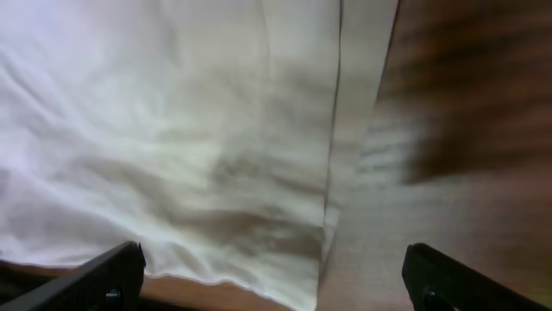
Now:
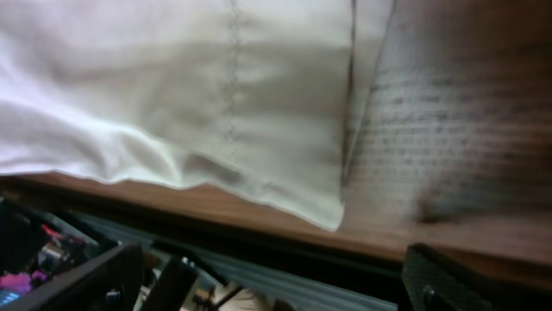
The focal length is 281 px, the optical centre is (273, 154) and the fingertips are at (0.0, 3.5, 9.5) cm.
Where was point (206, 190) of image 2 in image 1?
[228, 287]
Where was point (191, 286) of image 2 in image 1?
out of view
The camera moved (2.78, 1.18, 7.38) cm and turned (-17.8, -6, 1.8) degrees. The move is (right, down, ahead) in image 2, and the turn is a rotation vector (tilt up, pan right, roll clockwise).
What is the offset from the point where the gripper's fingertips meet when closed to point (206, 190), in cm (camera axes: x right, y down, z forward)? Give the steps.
Match in image 1: (228, 287)
Lens distortion: small
Corrected for the turn = (228, 287) rotated by (17.8, 6, -1.8) degrees = (263, 191)
Parallax in x = 263 - 206 = 57 px
Pixels from centre = 263 - 273 = -10 px
Depth = (focal length × move right - pixels from centre × move ahead) / parallax = (281 × 2.78 - (-10) × 7.38) / 57 = (781.18 - (-73.8)) / 57 = 854.98 / 57 = 15.0 cm
Right of the camera = (x - centre x) × depth / focal length = (206 - 273) × 15.0 / 281 = -3.6 cm
Down from the camera = (y - centre y) × depth / focal length = (190 - 154) × 15.0 / 281 = 1.9 cm
From the fingertips = (right, down, depth) - fingertips = (-3.6, 1.9, 15.0) - (0.0, 3.5, 9.5) = (-3.6, -1.6, 5.5) cm
Between the fingers? no
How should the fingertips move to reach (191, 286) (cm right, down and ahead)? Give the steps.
Match in image 1: out of view, so can't triangulate
Depth by eye ≈ 20.3 cm
Right of the camera = (x - centre x) × depth / focal length = (191 - 273) × 20.3 / 281 = -5.9 cm
Down from the camera = (y - centre y) × depth / focal length = (286 - 154) × 20.3 / 281 = 9.5 cm
From the fingertips = (right, down, depth) - fingertips = (-5.9, 9.5, 20.3) - (0.0, 3.5, 9.5) = (-5.9, 6.0, 10.8) cm
Between the fingers? no
